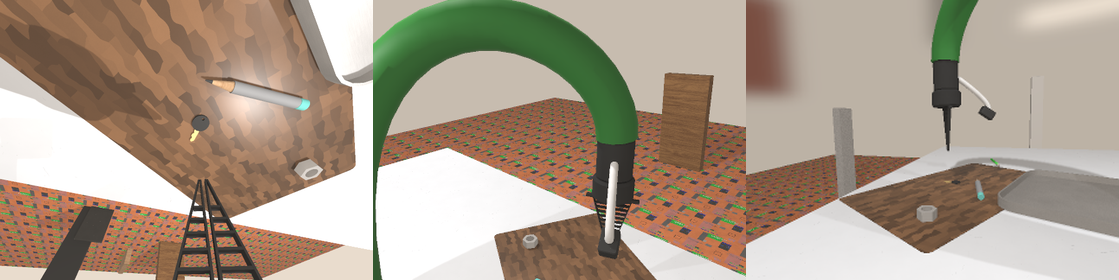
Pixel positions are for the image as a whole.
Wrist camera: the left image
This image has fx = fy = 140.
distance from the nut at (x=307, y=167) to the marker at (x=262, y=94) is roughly 0.174 meters
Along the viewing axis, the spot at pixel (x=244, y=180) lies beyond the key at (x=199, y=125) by 0.077 meters.
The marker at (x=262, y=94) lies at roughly 0.162 meters from the camera.
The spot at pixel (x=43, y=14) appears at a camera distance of 0.125 meters.
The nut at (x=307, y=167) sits 0.237 meters from the camera.
